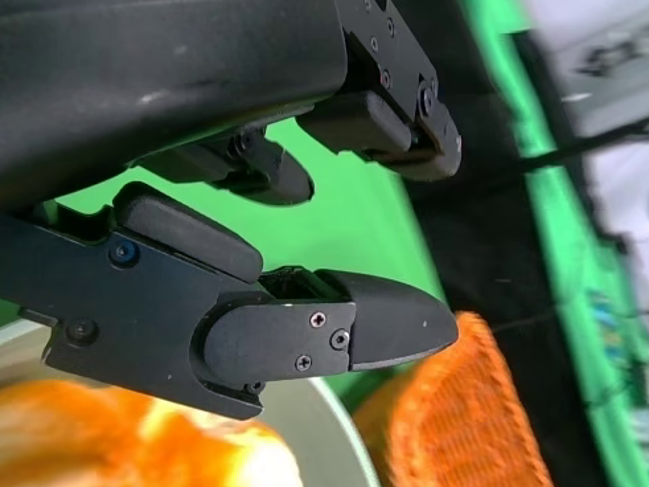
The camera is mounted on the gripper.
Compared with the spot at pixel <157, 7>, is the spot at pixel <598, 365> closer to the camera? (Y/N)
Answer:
N
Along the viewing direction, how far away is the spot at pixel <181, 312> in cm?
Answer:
9.1 cm
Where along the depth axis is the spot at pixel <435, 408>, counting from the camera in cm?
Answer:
41.2 cm
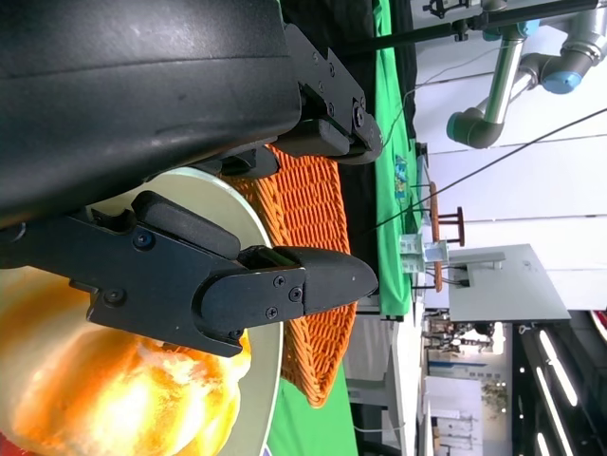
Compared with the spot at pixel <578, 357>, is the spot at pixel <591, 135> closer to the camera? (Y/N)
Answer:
Y
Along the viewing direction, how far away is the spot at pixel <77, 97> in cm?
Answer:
5.6 cm
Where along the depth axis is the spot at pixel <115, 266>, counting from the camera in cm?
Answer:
8.1 cm
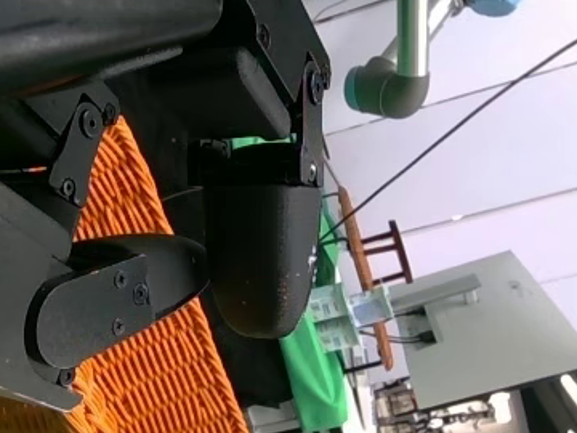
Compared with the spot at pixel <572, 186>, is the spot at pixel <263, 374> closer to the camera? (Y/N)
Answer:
Y
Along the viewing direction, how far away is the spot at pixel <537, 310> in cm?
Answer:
139.8 cm
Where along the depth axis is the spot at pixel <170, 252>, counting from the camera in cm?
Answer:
13.0 cm
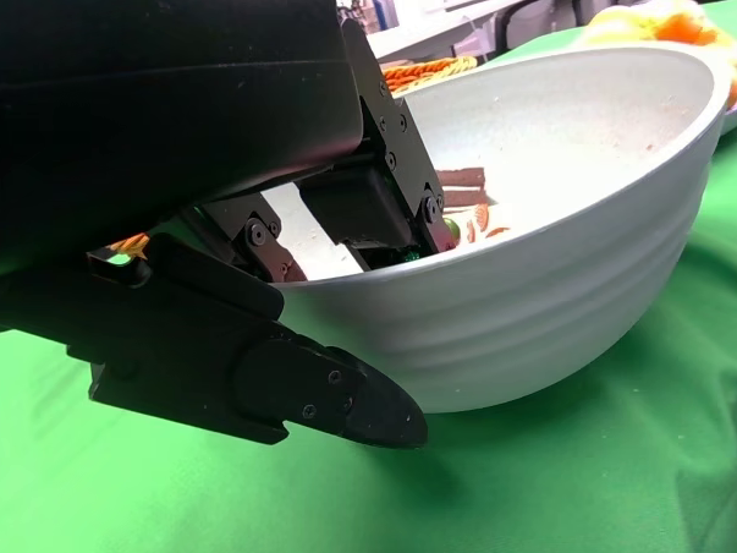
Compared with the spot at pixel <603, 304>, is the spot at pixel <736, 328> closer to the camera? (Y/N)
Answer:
N
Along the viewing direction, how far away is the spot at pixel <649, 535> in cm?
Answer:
13.2 cm
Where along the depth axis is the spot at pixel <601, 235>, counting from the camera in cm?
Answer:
10.9 cm
